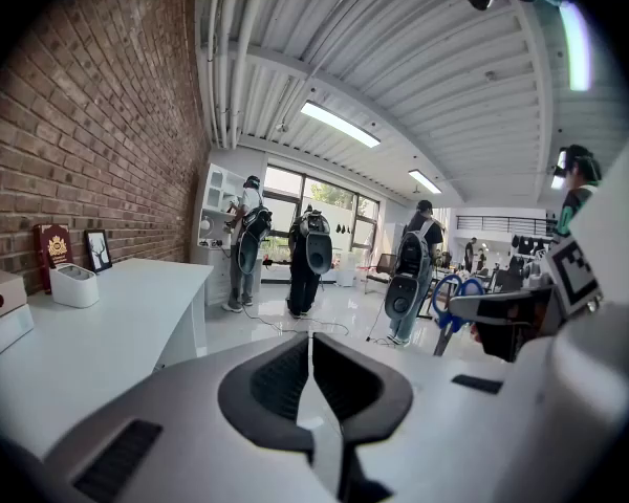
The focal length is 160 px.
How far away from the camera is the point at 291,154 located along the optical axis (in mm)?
3038

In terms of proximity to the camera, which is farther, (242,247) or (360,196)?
(360,196)

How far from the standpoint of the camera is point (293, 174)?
347.3 centimetres

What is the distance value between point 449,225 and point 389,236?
1764 millimetres

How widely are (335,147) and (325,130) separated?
1.803ft

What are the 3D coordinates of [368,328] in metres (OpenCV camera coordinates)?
(0.710, 1.005, 1.902)

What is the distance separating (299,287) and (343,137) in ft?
8.699

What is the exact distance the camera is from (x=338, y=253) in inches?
157.96

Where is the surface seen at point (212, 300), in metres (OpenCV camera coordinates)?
(-1.362, 0.652, 1.844)

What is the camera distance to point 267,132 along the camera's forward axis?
254.1cm

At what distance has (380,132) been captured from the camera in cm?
214.7

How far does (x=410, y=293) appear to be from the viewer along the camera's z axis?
1.398 m

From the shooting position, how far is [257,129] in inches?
95.23

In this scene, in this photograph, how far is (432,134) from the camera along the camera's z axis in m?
1.847

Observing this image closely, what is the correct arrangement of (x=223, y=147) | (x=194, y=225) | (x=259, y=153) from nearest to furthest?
(x=194, y=225)
(x=223, y=147)
(x=259, y=153)

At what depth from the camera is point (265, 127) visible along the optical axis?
2.366m

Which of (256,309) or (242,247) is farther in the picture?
(256,309)

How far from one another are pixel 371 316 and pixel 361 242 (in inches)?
104.48

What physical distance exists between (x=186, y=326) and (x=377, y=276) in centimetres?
357.9

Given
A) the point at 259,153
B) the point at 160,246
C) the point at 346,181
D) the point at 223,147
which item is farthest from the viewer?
the point at 346,181

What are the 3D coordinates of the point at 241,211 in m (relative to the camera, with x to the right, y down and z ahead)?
(-0.842, -0.472, 1.712)

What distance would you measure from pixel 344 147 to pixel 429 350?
11.725 ft

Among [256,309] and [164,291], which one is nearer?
[164,291]
